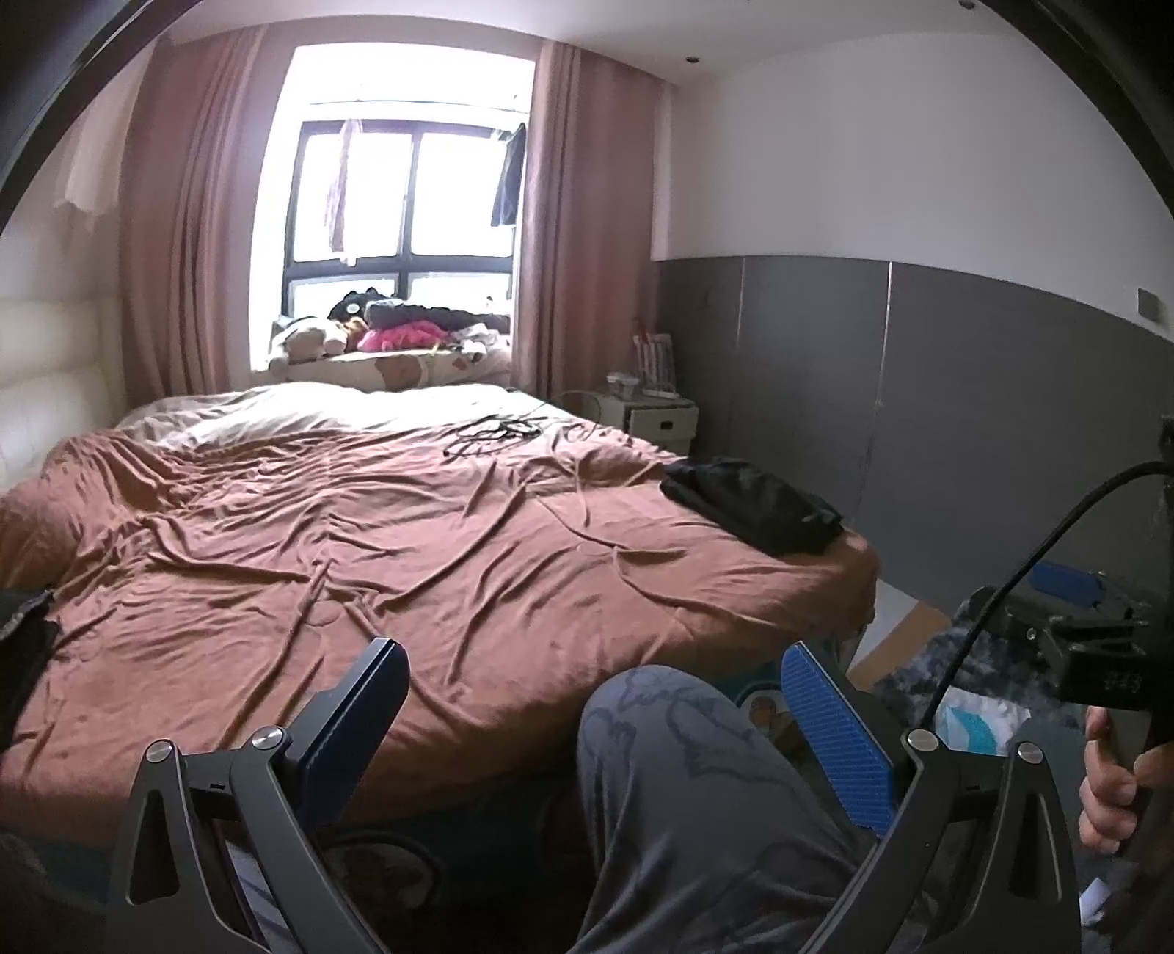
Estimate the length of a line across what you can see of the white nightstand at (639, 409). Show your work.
Physical span ≈ 49.0 cm
Endpoints: (595, 392), (695, 432)
Span in pixels = √((695 − 595)² + (432 − 392)²) = 108 px
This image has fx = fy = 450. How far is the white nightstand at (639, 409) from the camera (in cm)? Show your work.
Depth = focal length × physical span / span in pixels = 450 × 49.0 / 108 = 204.2 cm
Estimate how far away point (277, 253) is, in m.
1.508
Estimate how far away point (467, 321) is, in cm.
196.6
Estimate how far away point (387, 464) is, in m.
0.898
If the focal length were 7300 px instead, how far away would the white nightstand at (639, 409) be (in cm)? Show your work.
Depth = focal length × physical span / span in pixels = 7300 × 49.0 / 108 = 3312.0 cm
